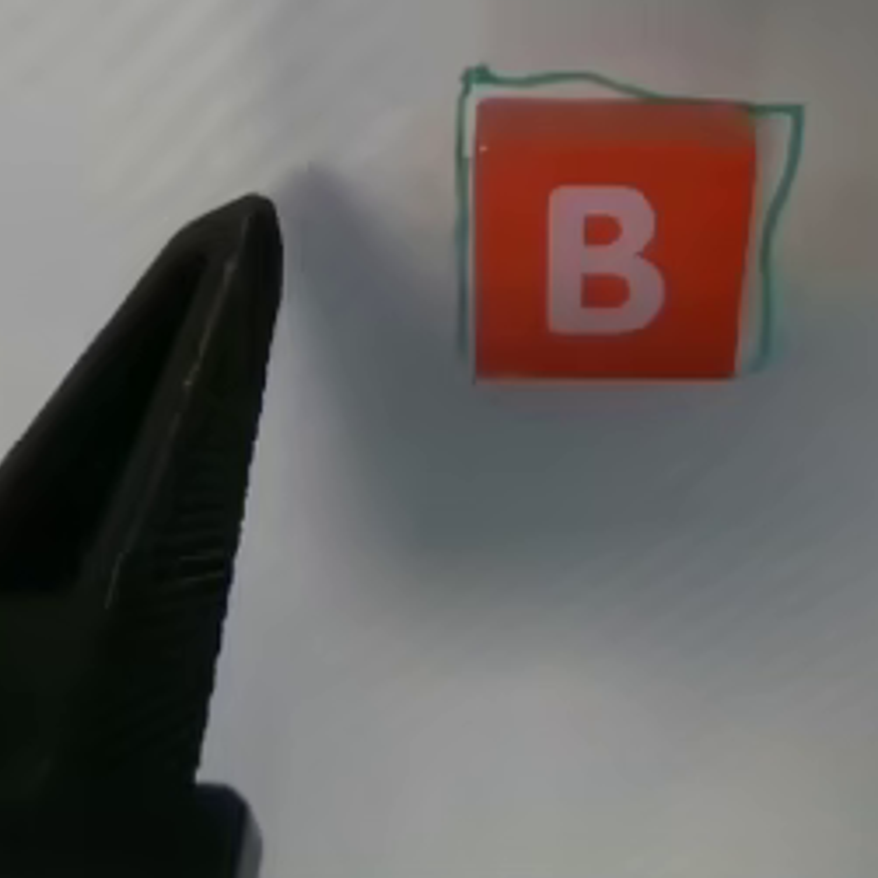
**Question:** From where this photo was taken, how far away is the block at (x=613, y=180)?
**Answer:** 12.1 centimeters.

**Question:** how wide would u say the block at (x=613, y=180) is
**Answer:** 3.0 centimeters.

